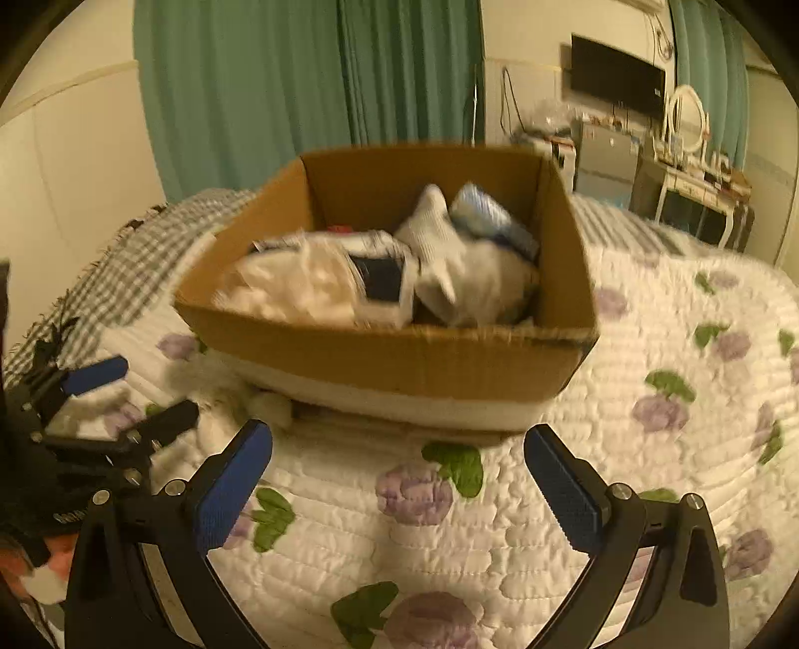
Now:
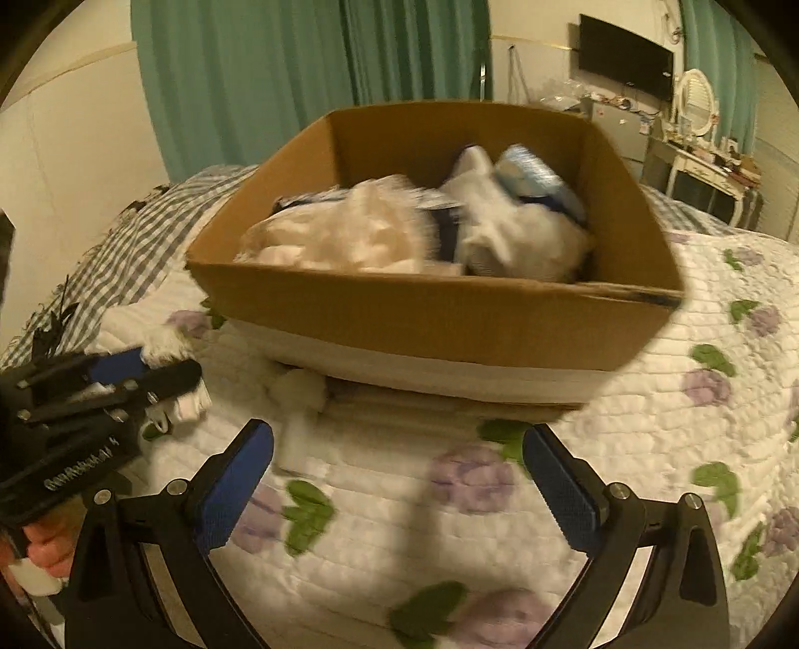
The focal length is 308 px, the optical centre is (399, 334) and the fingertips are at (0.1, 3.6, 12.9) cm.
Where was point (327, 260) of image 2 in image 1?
[282, 306]
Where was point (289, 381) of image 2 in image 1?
[261, 402]
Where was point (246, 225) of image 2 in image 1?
[225, 267]
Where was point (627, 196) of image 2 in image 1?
[568, 235]
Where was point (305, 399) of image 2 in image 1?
[274, 419]
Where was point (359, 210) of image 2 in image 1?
[306, 265]
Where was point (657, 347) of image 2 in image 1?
[608, 374]
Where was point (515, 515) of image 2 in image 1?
[448, 528]
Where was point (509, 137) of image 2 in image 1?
[468, 176]
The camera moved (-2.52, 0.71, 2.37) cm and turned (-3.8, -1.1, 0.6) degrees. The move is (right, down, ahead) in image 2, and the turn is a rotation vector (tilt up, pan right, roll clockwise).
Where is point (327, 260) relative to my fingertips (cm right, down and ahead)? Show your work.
Same point in image 1: (282, 306)
Lens distortion: too large to triangulate
Depth ≈ 11.5 cm
Right of the camera ≈ -2.8 cm
Down from the camera ≈ -2.9 cm
Offset = (right, down, depth) - fingertips = (-2.8, -2.9, 11.5) - (0.1, 3.6, 12.9) = (-2.9, -6.5, -1.4) cm
Between the fingers? no
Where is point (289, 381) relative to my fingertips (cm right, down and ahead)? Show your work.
Same point in image 1: (261, 402)
Lens distortion: too large to triangulate
Depth ≈ 16.9 cm
Right of the camera ≈ -6.4 cm
Down from the camera ≈ 2.7 cm
Offset = (right, down, depth) - fingertips = (-6.4, 2.7, 16.9) - (0.1, 3.6, 12.9) = (-6.5, -0.9, 4.0) cm
Between the fingers? no
